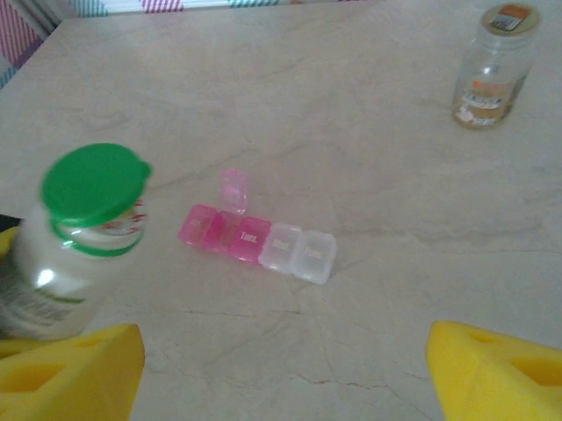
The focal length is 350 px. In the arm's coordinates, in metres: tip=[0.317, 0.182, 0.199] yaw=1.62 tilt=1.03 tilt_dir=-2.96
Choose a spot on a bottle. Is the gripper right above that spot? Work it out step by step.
Bottle: at (79, 237)
Spot straight below the gripper: (339, 394)
Offset right in the picture ≈ -0.082 m
Offset up in the picture ≈ 0.044 m
Picture right, in the arm's axes = (cos(yaw), sin(yaw)) = (cos(1.62), sin(1.62)) = (-0.049, 0.999)
Picture up, in the arm's axes = (-sin(yaw), cos(yaw)) = (-0.999, -0.049)
Move = offset right · picture right + offset up · picture up = -0.082 · (-0.049, 0.999) + 0.044 · (-0.999, -0.049) = (-0.040, -0.084) m
Target = tip + move = (0.317, 0.182) + (-0.040, -0.084) = (0.277, 0.098) m
Length of the move = √((-0.040)² + (-0.084)²) = 0.093 m
Lined up (within 0.02 m)? 0.093 ≥ 0.02, so no
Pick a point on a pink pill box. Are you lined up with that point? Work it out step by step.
Pink pill box: at (259, 239)
Spot straight below the gripper: (339, 394)
Offset right in the picture ≈ -0.054 m
Offset up in the picture ≈ 0.119 m
Picture right, in the arm's axes = (cos(yaw), sin(yaw)) = (cos(1.62), sin(1.62)) = (-0.049, 0.999)
Picture up, in the arm's axes = (-sin(yaw), cos(yaw)) = (-0.999, -0.049)
Move = offset right · picture right + offset up · picture up = -0.054 · (-0.049, 0.999) + 0.119 · (-0.999, -0.049) = (-0.116, -0.060) m
Target = tip + move = (0.317, 0.182) + (-0.116, -0.060) = (0.201, 0.122) m
Length of the move = √((-0.116)² + (-0.060)²) = 0.131 m
Lined up (within 0.02 m)? 0.131 ≥ 0.02, so no
